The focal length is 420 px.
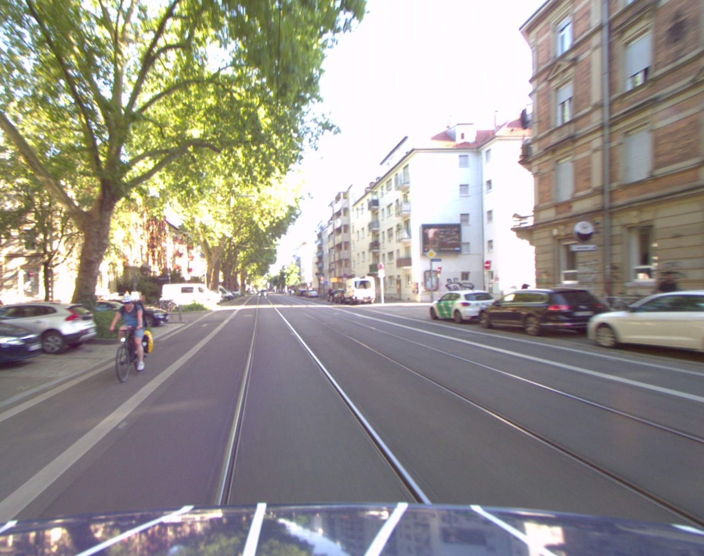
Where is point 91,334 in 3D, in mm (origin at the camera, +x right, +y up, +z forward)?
(-7761, -1673, 10997)

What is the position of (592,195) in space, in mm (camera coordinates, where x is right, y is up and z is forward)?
(9988, 3518, 21055)

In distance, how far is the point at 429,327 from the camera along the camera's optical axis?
1844 centimetres

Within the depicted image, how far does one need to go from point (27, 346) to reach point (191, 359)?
12.5 feet

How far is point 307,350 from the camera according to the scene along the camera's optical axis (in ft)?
37.1

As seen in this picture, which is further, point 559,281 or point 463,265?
point 463,265

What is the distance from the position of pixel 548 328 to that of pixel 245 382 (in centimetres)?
1023

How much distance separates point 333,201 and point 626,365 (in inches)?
2716

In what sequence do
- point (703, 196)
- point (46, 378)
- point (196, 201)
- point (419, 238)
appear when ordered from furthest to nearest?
point (419, 238) → point (196, 201) → point (703, 196) → point (46, 378)

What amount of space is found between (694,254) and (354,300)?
79.9 ft

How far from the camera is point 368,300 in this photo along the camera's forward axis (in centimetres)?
3854

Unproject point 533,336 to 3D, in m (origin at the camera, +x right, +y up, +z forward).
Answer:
(5.44, -1.90, 14.65)

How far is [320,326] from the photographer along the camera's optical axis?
702 inches

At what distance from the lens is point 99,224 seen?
44.8 ft

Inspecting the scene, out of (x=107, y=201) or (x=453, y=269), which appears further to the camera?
(x=453, y=269)

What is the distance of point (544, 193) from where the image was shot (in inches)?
961

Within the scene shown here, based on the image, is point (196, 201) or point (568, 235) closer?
point (568, 235)

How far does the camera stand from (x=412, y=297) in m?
43.1

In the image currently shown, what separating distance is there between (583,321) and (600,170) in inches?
388

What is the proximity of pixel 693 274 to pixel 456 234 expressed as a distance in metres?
24.8

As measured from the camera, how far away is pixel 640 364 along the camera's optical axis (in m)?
10.6

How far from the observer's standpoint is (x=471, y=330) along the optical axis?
59.4 feet

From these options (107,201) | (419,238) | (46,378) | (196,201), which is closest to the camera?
(46,378)
